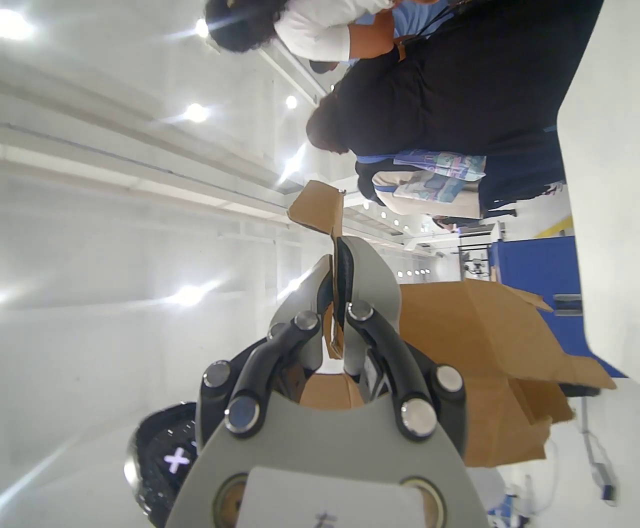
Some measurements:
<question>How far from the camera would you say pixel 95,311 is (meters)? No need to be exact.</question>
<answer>2.9</answer>
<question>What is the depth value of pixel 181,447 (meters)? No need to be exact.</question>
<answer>0.4</answer>
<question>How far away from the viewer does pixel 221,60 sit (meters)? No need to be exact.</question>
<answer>3.4</answer>
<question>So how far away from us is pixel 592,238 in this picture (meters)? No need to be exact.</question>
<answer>0.5</answer>
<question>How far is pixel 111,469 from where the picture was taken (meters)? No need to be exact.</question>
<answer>2.5</answer>
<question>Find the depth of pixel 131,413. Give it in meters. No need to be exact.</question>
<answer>2.9</answer>
